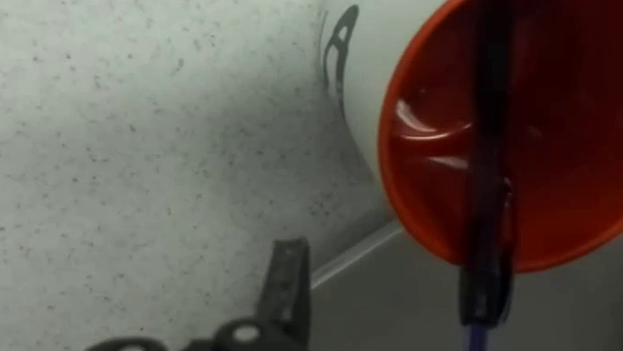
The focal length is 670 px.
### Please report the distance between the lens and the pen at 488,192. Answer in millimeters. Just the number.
180

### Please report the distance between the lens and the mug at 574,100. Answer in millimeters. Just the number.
200

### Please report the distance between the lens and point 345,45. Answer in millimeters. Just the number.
194

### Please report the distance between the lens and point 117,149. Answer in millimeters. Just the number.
248

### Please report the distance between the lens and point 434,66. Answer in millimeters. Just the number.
222

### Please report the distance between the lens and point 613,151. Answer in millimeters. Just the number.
184

